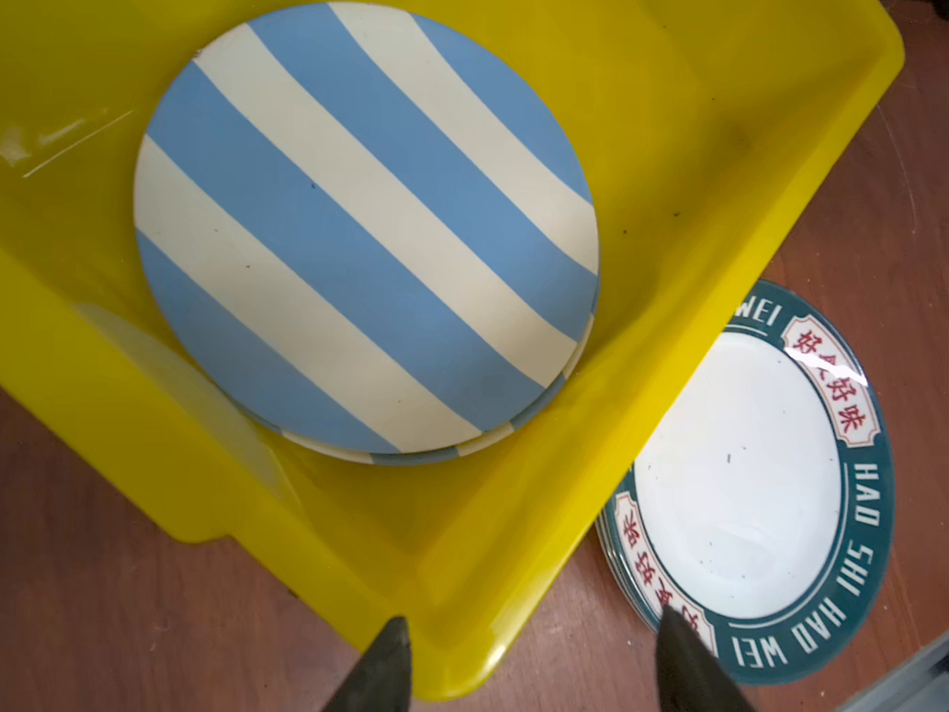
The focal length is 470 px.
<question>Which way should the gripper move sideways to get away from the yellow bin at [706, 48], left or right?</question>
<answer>Left.</answer>
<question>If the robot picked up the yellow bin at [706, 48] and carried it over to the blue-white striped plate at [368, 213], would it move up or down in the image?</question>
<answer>Down.</answer>
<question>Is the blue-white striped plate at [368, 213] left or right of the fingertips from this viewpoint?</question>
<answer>Left.</answer>
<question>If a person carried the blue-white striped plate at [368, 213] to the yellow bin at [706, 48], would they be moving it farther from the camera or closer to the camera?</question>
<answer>Farther.</answer>
